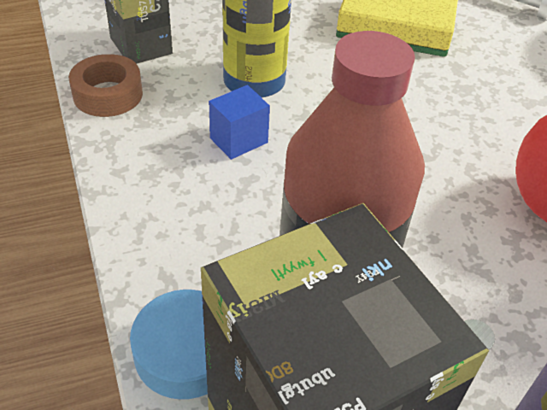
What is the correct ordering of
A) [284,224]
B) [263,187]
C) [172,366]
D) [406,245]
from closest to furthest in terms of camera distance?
1. [284,224]
2. [172,366]
3. [406,245]
4. [263,187]

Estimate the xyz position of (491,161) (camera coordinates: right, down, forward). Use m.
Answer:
(0.155, -0.031, 0.478)

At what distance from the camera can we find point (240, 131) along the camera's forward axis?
0.454m

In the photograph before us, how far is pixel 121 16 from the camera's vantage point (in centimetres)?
50.4

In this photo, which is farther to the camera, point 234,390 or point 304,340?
point 234,390

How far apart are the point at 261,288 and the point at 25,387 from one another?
1068mm

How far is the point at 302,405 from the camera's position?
0.678 feet

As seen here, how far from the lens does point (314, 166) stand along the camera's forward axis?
0.893 feet

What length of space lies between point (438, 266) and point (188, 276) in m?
0.152

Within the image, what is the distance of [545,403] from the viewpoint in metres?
0.253

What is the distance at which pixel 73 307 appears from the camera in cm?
128.6

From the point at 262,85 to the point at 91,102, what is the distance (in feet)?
0.413

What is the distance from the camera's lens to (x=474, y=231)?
43.2 cm

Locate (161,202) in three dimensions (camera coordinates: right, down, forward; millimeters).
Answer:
(-73, -2, 437)

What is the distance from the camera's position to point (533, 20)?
61.0 cm

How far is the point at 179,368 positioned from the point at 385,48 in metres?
0.185

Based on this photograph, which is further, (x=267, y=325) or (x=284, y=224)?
(x=284, y=224)
